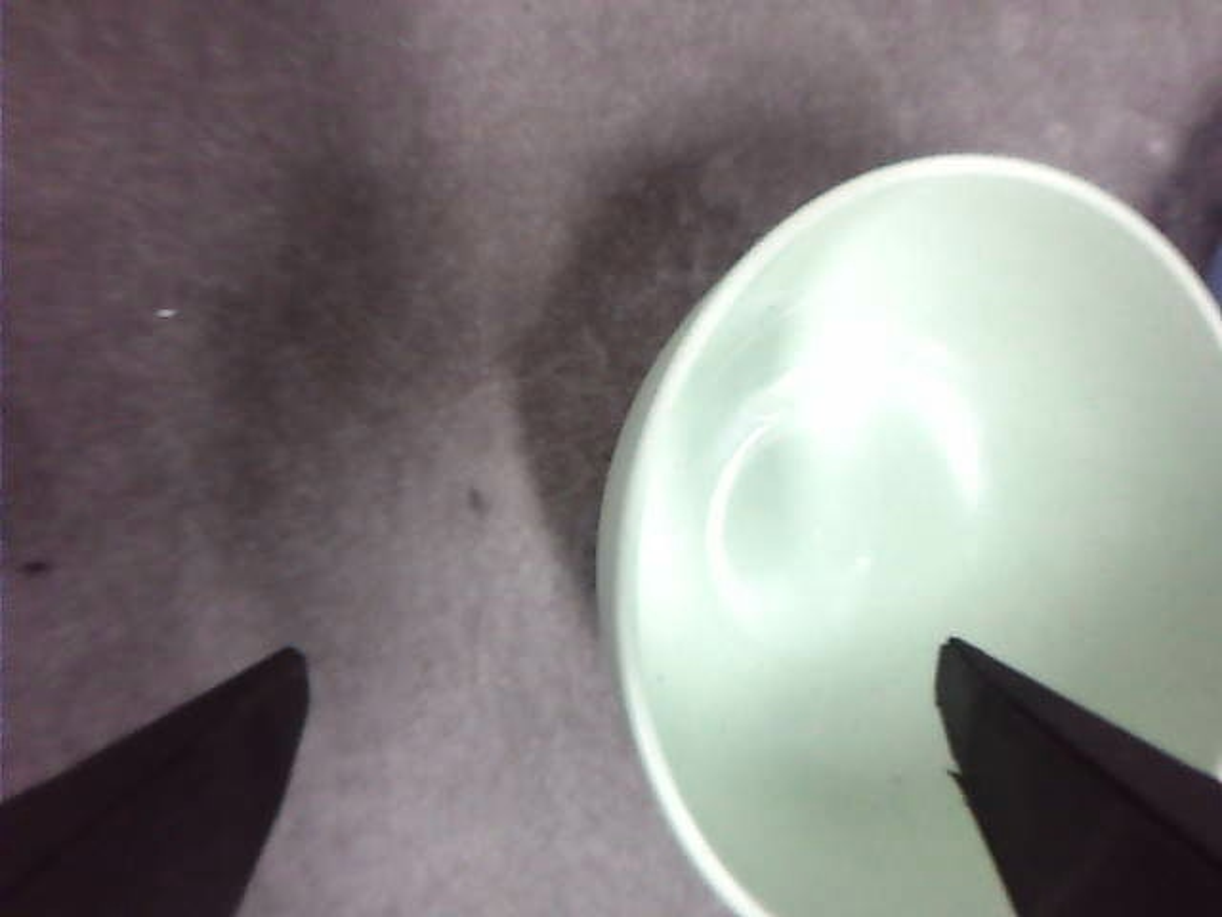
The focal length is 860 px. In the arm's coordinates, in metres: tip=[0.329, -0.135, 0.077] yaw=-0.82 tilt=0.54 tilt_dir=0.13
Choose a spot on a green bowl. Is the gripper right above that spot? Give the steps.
Green bowl: at (930, 421)
Spot straight below the gripper: (630, 667)
Gap right in the image ~ 0.090 m
Gap up in the image ~ 0.043 m
Image right, in the arm's axes = (cos(yaw), sin(yaw)) = (cos(-0.82), sin(-0.82)) = (0.682, -0.731)
Image up, in the arm's axes = (-sin(yaw), cos(yaw)) = (0.731, 0.682)
Move = gap right * image right + gap up * image up = 0.090 * (0.682, -0.731) + 0.043 * (0.731, 0.682) = (0.093, -0.036) m
Goal = tip + move = (0.329, -0.135) + (0.093, -0.036) = (0.422, -0.171) m
Length of the move = sqrt(0.093**2 + (-0.036)**2) = 0.100 m
Lined up (within 0.02 m)? 0.100 >= 0.02, so no
